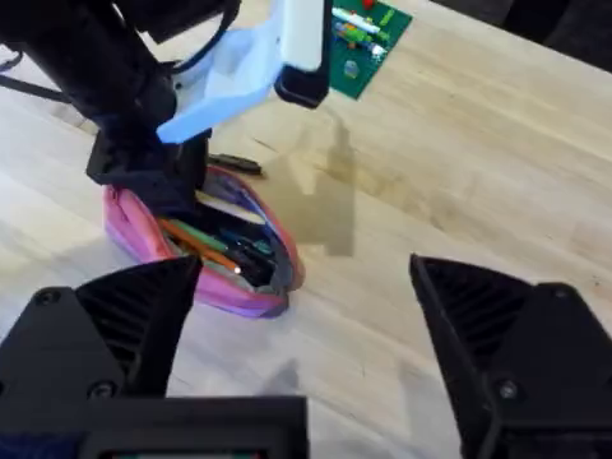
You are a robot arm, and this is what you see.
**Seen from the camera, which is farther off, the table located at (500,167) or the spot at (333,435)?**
the table located at (500,167)

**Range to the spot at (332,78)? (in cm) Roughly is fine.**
approximately 60 cm

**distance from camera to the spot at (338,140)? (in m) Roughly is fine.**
approximately 0.57 m

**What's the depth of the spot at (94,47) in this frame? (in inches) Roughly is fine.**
approximately 10 in

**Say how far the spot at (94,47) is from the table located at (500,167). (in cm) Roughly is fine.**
approximately 46 cm

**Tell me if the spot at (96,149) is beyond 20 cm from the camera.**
yes

